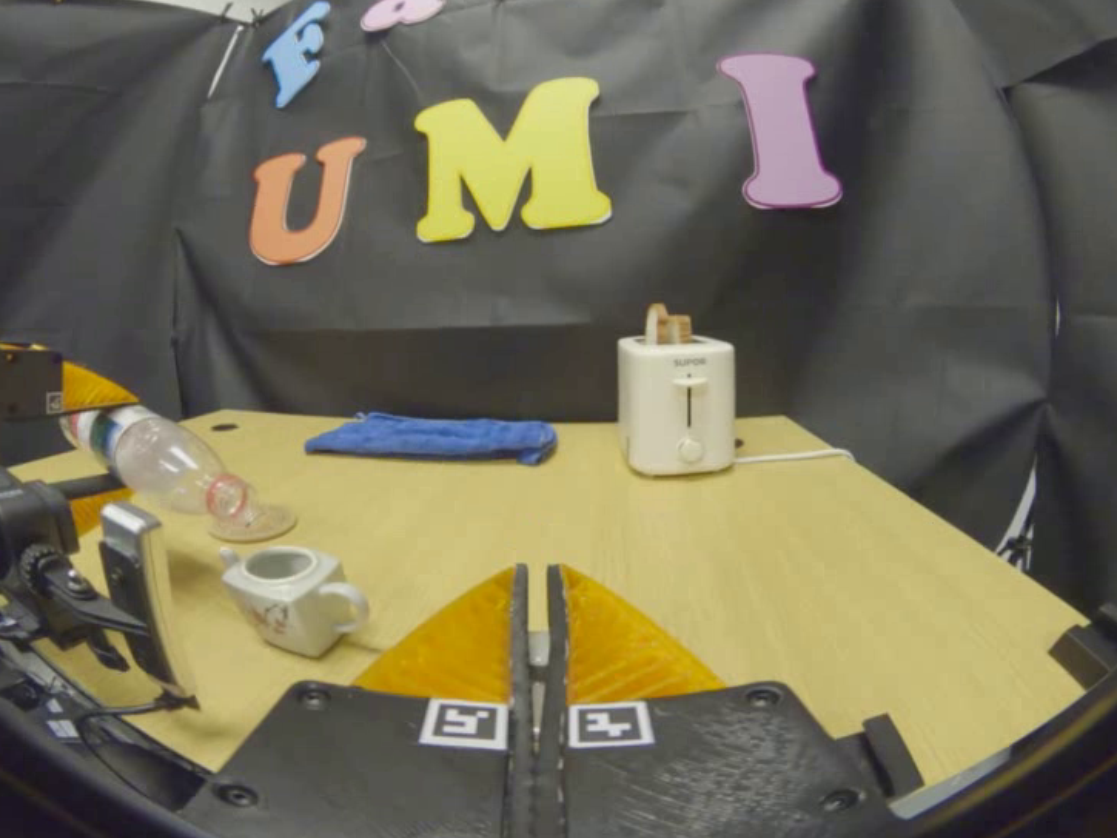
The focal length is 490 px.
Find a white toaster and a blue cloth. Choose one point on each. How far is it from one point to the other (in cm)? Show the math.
White toaster: pixel (674, 376), depth ~ 51.4 cm
Blue cloth: pixel (421, 438), depth ~ 66.2 cm
Gap across the image ~ 33.0 cm
Depth gap = 66.2 - 51.4 = 14.8 cm
Straight-line distance = sqrt(gap across the image**2 + depth gap**2) = sqrt(33.0**2 + 14.8**2) = 36.2 cm
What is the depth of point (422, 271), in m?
0.85
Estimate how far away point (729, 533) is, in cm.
37.1
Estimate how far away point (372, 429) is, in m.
0.72
